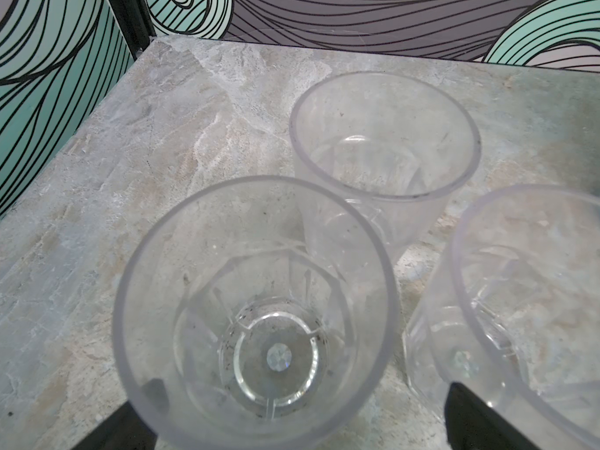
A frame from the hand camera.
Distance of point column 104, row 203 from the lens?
22.2 centimeters

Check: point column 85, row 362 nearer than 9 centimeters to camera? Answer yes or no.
no

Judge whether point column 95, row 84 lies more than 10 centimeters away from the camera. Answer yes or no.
yes

